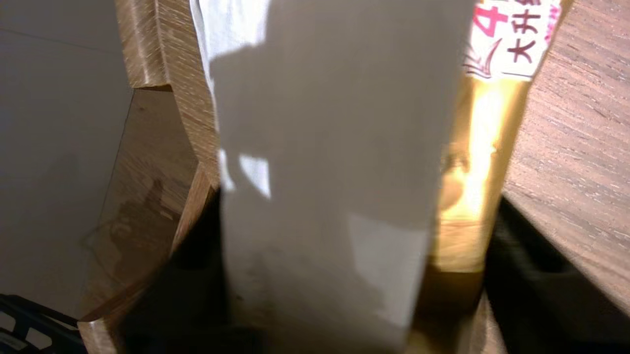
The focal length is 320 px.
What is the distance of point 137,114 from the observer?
75.1 cm

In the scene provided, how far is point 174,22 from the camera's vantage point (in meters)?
0.161

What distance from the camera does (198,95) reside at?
0.539 ft

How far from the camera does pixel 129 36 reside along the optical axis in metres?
0.164

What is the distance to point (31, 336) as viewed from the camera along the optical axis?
35.8 centimetres

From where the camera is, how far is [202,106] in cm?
16.4

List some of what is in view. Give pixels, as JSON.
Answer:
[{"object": "pack", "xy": [325, 147]}]

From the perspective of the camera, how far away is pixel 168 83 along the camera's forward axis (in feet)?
0.542

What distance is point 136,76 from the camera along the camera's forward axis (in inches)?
6.55
